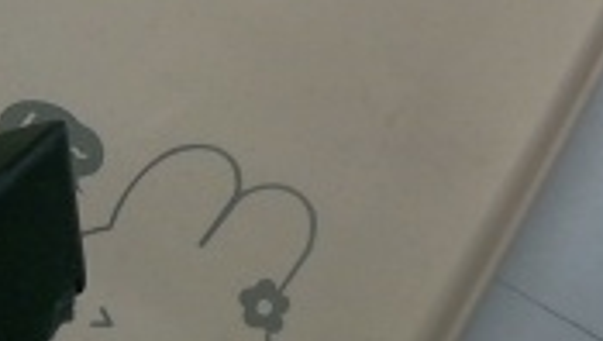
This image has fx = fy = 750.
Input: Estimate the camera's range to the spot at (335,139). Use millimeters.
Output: 197mm
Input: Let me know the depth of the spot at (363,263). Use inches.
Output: 7.2in
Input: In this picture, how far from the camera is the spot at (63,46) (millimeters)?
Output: 216mm
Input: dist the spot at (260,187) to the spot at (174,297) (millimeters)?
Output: 34mm
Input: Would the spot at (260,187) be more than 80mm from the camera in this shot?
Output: yes
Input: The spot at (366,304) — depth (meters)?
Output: 0.180m
